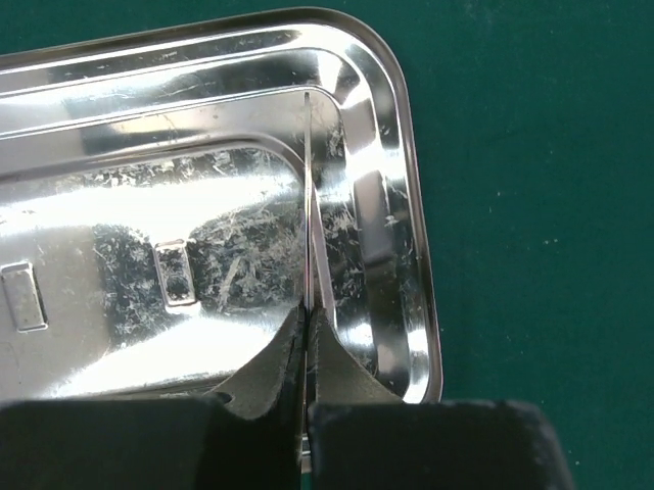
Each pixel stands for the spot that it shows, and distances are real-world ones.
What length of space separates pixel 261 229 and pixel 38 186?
8.4 centimetres

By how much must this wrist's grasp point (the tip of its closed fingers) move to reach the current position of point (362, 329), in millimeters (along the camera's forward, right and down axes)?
(6, 19, 7)

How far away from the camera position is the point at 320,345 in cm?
10.5

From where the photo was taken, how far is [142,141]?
0.14m

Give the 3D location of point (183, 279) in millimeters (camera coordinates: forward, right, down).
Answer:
(151, -57, 12)

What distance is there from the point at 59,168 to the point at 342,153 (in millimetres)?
105

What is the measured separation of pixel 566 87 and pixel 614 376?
11.4cm

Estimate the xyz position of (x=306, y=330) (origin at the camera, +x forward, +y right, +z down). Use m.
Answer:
(0.120, -0.008, 0.025)

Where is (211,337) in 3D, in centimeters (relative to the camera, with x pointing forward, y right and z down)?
(15.5, -4.8, 3.5)

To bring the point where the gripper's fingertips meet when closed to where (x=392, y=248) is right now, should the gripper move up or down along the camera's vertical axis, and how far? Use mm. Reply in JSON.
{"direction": "up", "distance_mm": 24}

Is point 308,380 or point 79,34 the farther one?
point 79,34

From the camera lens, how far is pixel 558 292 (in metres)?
0.15

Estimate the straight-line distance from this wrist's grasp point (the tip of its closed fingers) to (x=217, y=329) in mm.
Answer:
38

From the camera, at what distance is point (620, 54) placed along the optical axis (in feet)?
0.46

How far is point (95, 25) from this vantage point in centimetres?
13.9

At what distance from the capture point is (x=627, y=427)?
160 mm

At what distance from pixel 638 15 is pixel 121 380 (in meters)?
0.23

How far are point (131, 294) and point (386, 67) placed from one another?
0.13m

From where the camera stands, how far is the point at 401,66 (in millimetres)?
142

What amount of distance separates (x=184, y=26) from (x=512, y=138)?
0.407ft

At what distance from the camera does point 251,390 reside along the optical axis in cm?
7.7

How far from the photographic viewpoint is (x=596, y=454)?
0.531 feet

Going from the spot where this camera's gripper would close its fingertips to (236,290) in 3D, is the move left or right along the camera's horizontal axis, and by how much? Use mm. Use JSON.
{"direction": "left", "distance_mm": 29}
